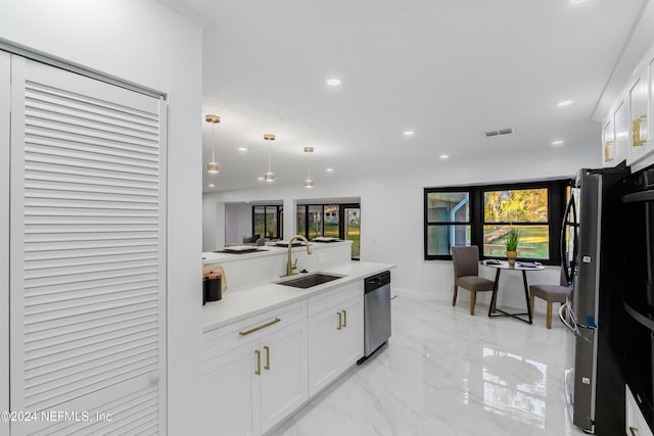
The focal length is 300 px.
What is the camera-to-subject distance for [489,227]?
522cm

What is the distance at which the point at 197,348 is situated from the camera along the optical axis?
1.46 meters

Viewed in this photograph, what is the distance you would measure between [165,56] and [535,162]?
16.2 ft

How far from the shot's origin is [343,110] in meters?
2.72

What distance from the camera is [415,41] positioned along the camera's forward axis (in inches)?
66.2

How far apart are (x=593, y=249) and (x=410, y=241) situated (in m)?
3.78

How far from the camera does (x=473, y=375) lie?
2.83 metres

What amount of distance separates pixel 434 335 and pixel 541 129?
2.66 meters

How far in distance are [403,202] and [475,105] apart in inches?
129

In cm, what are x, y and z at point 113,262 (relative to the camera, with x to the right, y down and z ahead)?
(-83, 18, 118)

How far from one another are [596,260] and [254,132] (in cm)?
319

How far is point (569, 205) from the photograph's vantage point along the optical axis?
2229 mm

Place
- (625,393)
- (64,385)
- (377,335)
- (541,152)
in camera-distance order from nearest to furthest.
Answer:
(64,385), (625,393), (377,335), (541,152)

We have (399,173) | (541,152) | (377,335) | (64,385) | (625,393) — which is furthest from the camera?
(399,173)

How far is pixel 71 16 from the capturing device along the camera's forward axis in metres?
1.09

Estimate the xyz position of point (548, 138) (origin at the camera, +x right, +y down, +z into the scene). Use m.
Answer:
(2.67, -0.96, 3.66)

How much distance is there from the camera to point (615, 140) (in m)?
2.28

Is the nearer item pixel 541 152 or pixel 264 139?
pixel 264 139

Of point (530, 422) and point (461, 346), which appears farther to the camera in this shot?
point (461, 346)

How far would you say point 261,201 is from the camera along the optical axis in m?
8.95

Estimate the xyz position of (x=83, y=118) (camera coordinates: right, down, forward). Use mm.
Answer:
(-888, -361, 1104)

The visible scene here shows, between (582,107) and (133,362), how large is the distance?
3.67m
